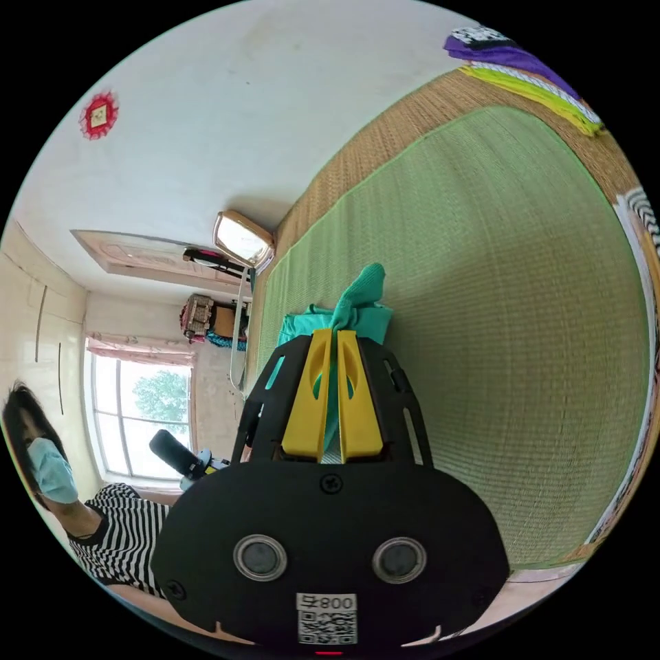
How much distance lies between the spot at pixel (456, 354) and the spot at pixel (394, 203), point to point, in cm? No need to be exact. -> 30 cm.
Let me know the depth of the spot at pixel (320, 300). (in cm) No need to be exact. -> 49 cm.
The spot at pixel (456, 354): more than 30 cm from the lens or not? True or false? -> False.
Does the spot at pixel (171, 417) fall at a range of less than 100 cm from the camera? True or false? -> False.
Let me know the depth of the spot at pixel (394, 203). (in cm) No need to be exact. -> 31 cm.
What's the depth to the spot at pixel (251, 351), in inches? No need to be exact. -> 41 in.
